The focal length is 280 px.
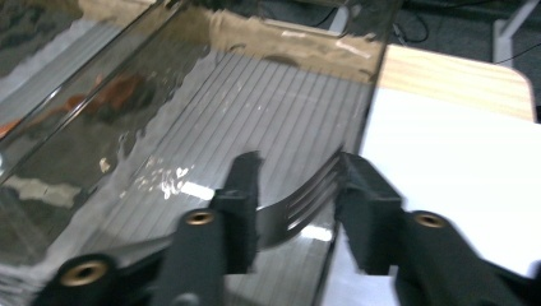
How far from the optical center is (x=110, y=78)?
172mm

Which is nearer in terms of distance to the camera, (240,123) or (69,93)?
(69,93)

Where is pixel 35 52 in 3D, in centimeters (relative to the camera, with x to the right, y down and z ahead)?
(-23.9, -10.2, 28.0)

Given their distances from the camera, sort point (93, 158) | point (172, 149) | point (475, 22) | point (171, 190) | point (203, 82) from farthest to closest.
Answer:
point (475, 22), point (203, 82), point (172, 149), point (171, 190), point (93, 158)

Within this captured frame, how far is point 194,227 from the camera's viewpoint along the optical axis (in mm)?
65

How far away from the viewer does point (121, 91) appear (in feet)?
0.60

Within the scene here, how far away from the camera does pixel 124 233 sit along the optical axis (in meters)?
0.19

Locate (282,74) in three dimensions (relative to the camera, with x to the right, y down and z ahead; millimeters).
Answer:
(12, -76, 268)

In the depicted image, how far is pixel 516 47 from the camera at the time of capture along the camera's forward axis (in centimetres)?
123.2

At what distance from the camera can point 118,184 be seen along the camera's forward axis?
0.20m

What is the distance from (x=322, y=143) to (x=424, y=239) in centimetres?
16.4

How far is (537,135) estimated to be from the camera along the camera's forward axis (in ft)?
0.71

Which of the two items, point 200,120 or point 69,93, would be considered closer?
point 69,93

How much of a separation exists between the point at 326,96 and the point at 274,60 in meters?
0.07

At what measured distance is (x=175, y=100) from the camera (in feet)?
0.77

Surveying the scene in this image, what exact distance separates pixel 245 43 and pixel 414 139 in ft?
0.60

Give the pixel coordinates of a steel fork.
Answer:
[300,204]

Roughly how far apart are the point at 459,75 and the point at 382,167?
0.16m
